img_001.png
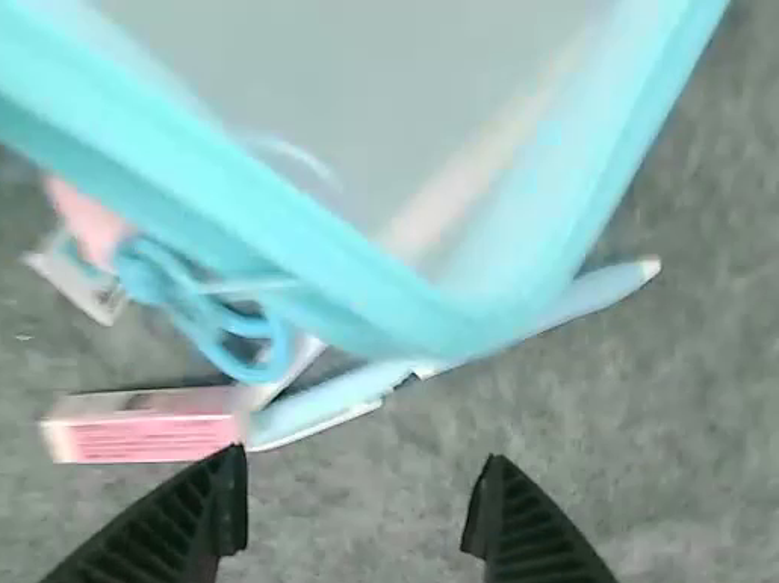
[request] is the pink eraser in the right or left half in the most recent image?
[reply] left
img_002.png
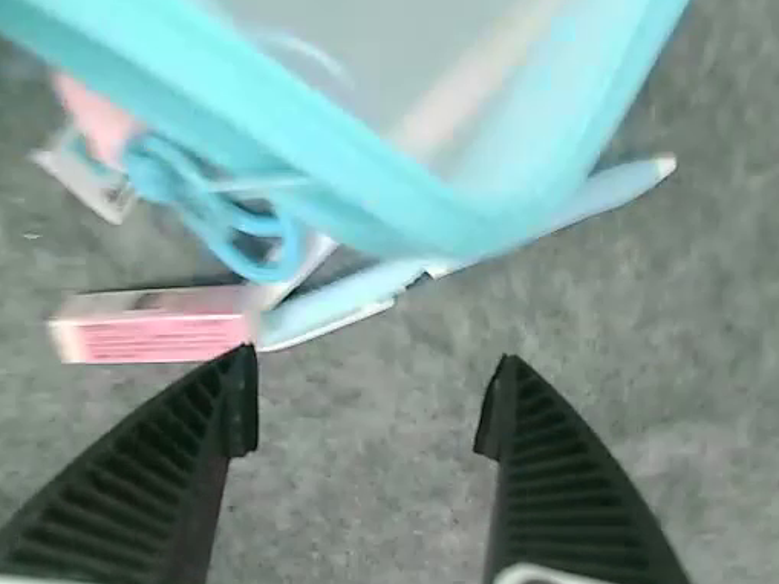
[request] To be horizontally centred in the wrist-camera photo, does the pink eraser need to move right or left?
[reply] right
